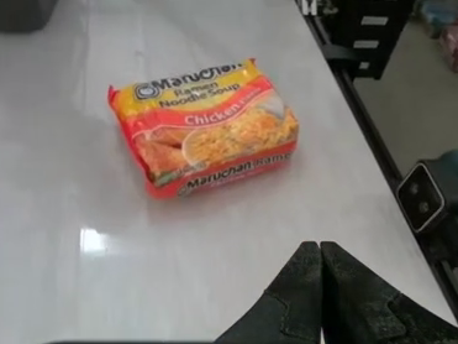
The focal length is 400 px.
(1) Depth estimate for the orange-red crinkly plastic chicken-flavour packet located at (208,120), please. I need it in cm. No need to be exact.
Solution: 31
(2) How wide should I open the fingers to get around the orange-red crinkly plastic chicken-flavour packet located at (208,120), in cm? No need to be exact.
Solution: 12
